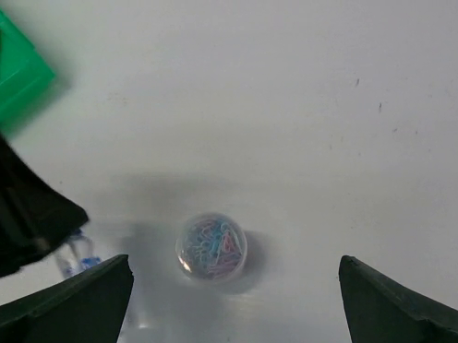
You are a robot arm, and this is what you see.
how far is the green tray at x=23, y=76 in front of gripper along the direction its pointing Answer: Estimated 28.6cm.
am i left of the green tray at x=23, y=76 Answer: no
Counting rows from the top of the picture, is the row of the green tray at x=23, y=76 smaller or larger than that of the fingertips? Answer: The row number is smaller for the green tray at x=23, y=76.
